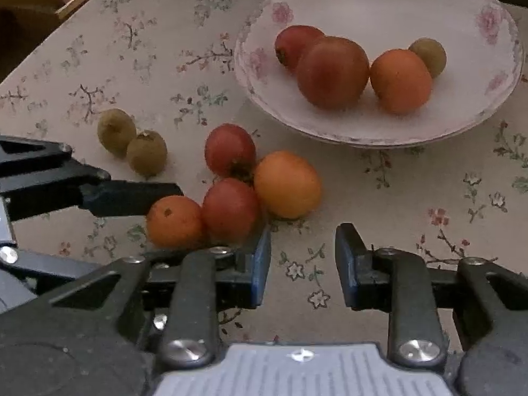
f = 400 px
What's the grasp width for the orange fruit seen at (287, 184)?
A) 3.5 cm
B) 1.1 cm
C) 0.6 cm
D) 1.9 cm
A)
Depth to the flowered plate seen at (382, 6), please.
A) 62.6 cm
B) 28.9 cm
B)
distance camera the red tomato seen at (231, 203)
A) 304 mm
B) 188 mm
B)
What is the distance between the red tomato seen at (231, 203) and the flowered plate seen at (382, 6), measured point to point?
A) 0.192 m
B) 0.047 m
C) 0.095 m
A)
